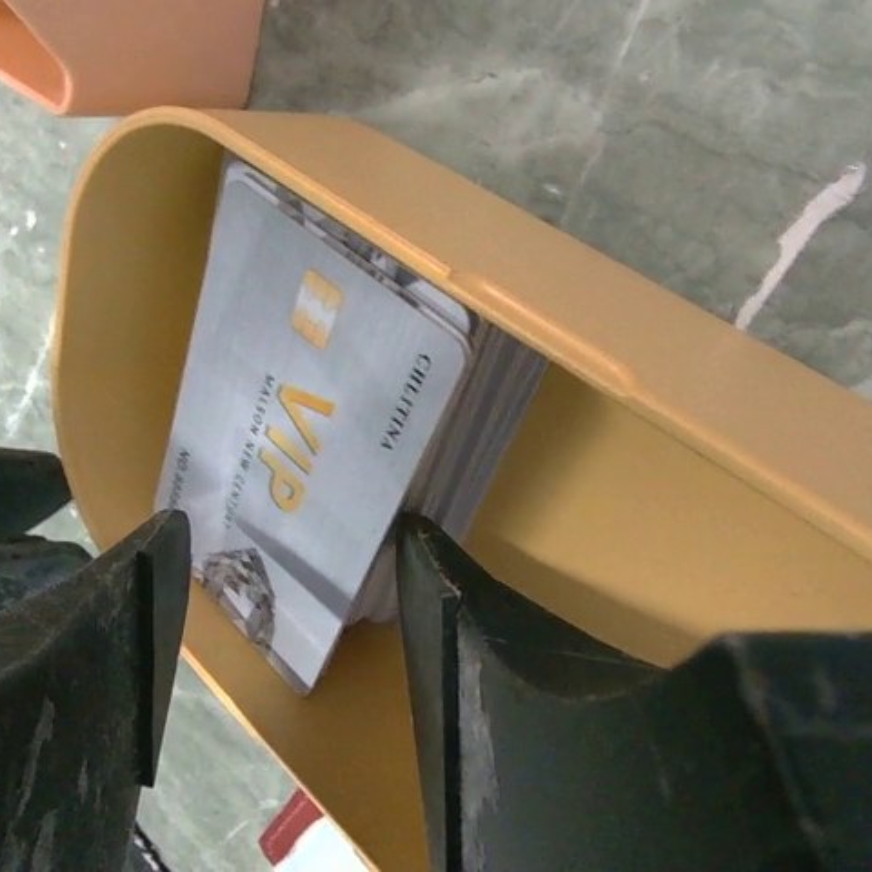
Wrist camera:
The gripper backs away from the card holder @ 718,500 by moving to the left.
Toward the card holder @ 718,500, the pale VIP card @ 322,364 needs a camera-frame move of 6.0 cm right, 2.1 cm down and 1.0 cm back.
